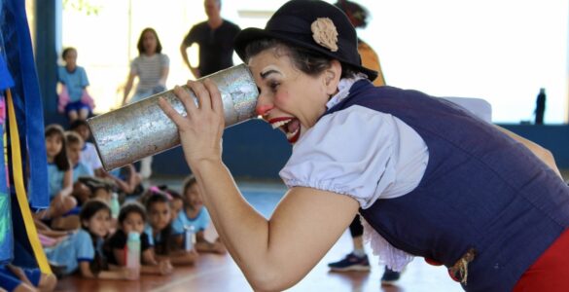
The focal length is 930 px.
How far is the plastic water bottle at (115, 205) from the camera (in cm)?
621.1
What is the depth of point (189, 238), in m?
5.64
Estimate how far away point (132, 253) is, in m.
4.93
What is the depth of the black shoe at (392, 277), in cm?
481.6
